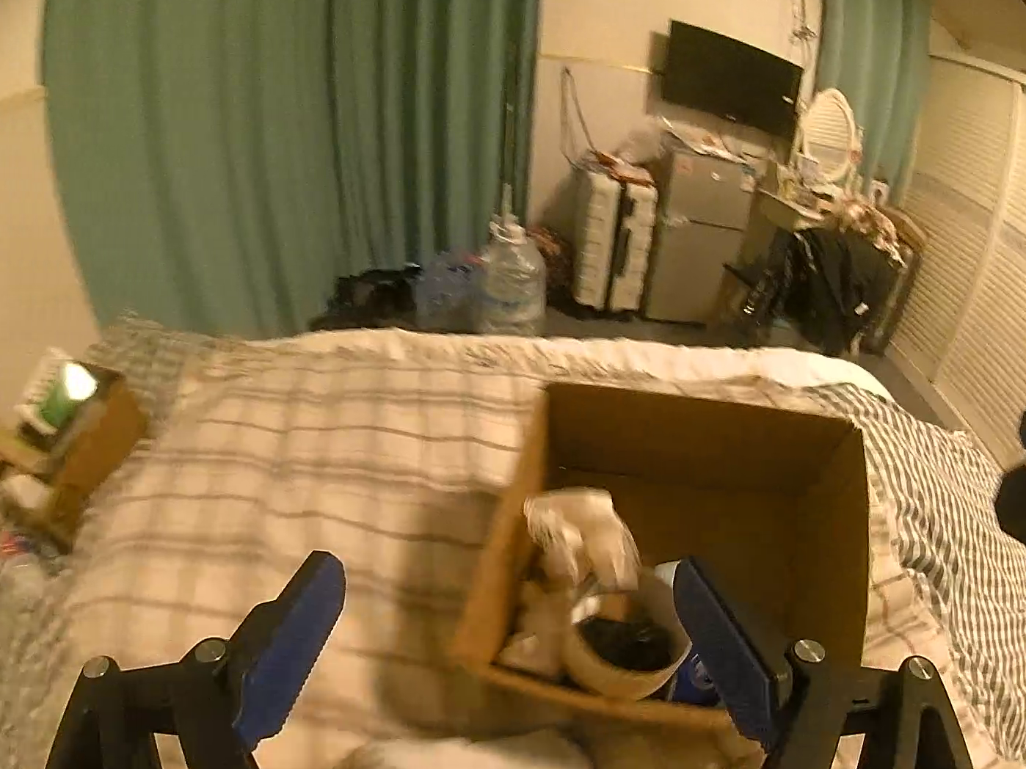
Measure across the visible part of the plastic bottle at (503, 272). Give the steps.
Physical size ≈ 23.5 cm
Opposite edges: (481, 271), (544, 274)
Apparent size = √((544 - 481)² + (274 - 271)²) = 63 px
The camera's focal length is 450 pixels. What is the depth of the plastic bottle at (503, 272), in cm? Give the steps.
Depth = focal length · physical size / apparent size = 450 · 23.5 / 63 = 167.9 cm
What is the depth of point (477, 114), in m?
1.728
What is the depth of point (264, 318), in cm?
136.0
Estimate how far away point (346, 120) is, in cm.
162.4
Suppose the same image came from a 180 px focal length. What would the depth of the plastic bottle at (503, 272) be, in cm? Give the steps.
Depth = focal length · physical size / apparent size = 180 · 23.5 / 63 = 67.1 cm
